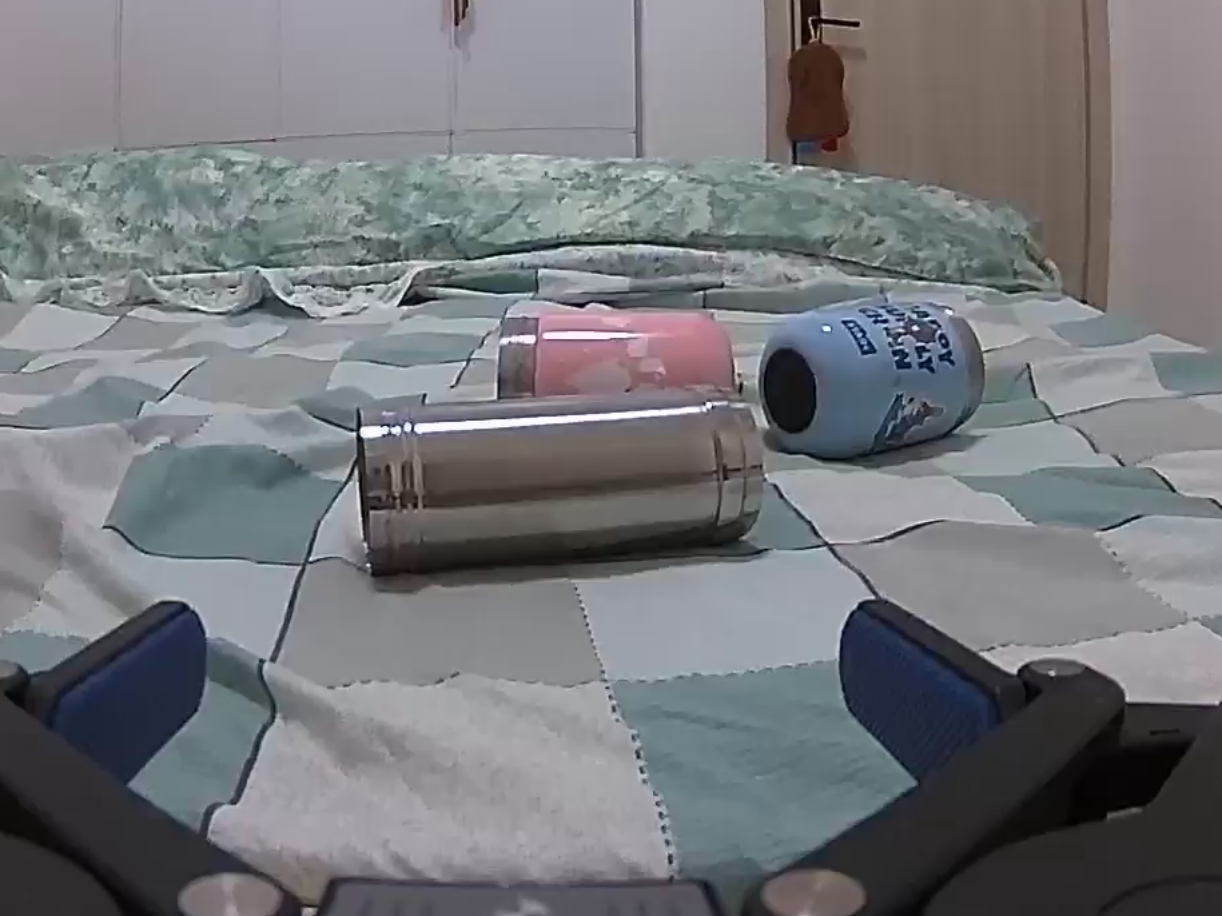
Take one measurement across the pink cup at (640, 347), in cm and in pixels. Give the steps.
Real size ≈ 11.8 cm
Endpoints: (497, 351), (731, 346)
Size in pixels = √((731 − 497)² + (351 − 346)²) = 234 px
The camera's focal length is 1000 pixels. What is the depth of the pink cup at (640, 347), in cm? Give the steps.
Distance = focal length × real size ÷ size in pixels = 1000 × 11.8 ÷ 234 = 50.4 cm
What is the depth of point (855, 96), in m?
2.245
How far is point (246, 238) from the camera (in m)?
1.212
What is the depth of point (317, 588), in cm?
34.6
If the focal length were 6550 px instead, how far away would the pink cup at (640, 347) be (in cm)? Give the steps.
Distance = focal length × real size ÷ size in pixels = 6550 × 11.8 ÷ 234 = 330.3 cm
